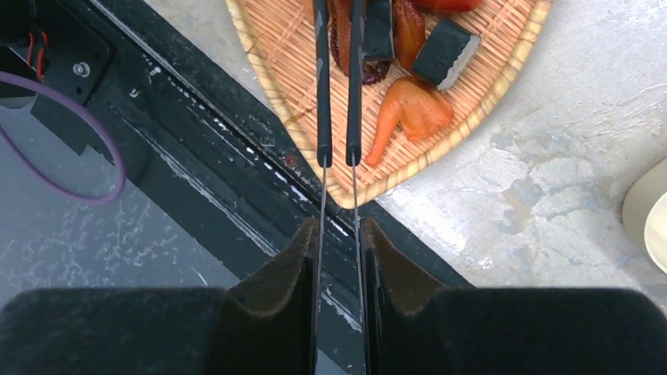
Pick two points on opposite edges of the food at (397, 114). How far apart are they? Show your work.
Physical size ≈ 3.8 cm
Endpoints: (386, 94), (412, 141)
Size in the image = √((412 − 386)² + (141 − 94)²) = 54 px
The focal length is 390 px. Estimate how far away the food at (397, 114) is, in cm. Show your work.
Distance from the camera = focal length × physical size / size in the image = 390 × 3.8 / 54 = 27.4 cm
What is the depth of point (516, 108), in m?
0.284
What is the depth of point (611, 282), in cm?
30.2
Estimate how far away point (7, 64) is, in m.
0.354
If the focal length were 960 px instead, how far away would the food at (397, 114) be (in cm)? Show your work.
Distance from the camera = focal length × physical size / size in the image = 960 × 3.8 / 54 = 67.6 cm
